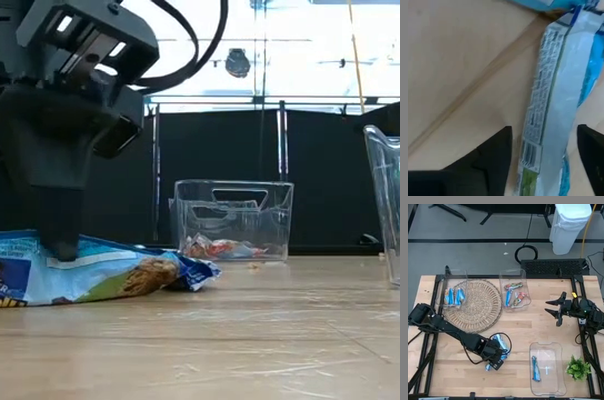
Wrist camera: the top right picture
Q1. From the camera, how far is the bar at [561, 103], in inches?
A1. About 3.7 inches.

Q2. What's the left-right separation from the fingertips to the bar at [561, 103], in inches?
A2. Right 0.3 inches.

